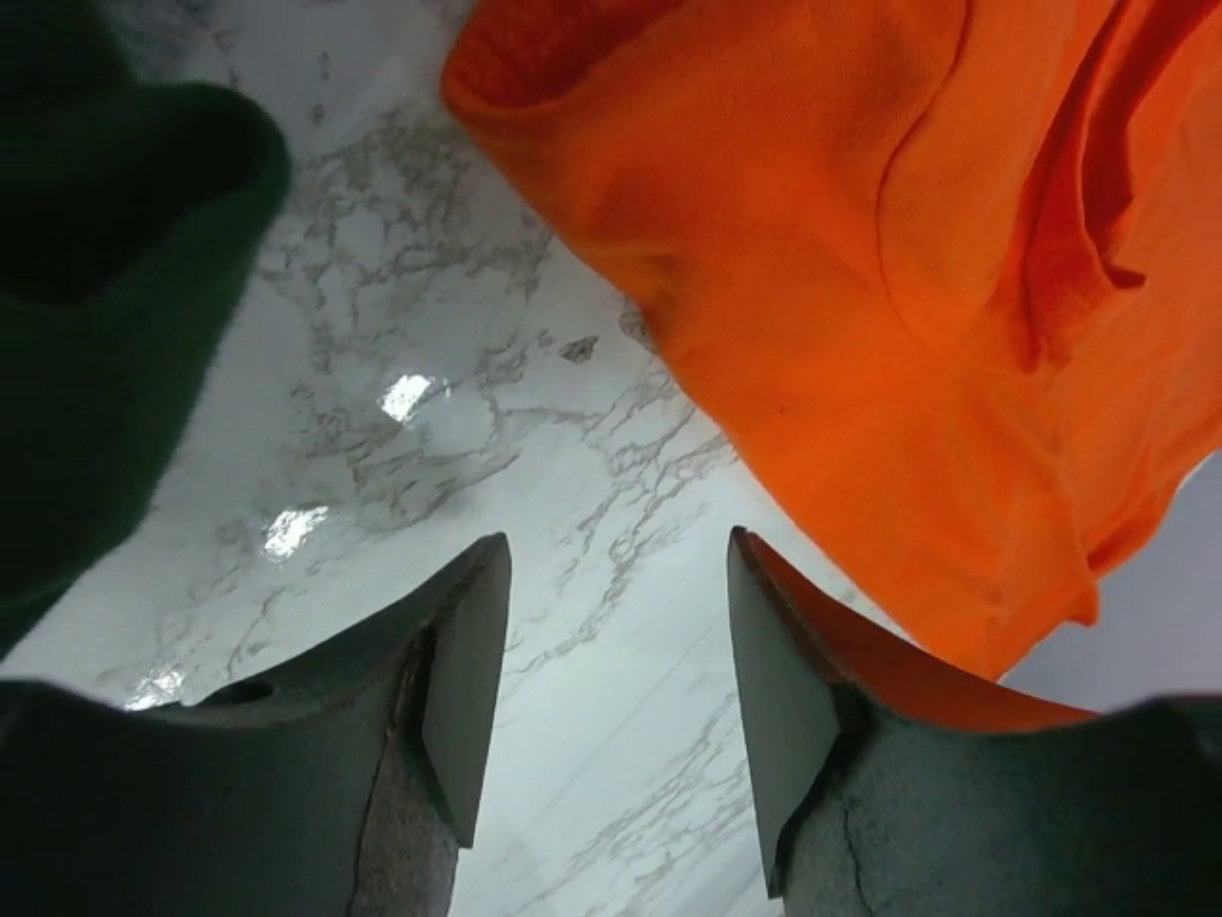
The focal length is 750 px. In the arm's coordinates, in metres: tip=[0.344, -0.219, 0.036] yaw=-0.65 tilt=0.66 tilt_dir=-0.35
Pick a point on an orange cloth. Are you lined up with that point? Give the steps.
Orange cloth: at (909, 234)
Going straight down, the gripper lands at: (545, 487)
Offset right in the picture ≈ 0.079 m
Offset up in the picture ≈ 0.046 m
Picture right, in the arm's axes = (cos(yaw), sin(yaw)) = (cos(-0.65), sin(-0.65)) = (0.796, -0.605)
Picture up, in the arm's axes = (-sin(yaw), cos(yaw)) = (0.605, 0.796)
Move = offset right · picture right + offset up · picture up = 0.079 · (0.796, -0.605) + 0.046 · (0.605, 0.796) = (0.091, -0.011) m
New position = tip + move = (0.344, -0.219) + (0.091, -0.011) = (0.435, -0.230) m
Length of the move = √(0.091² + (-0.011)²) = 0.092 m
Lined up (within 0.02 m)? 0.092 ≥ 0.02, so no
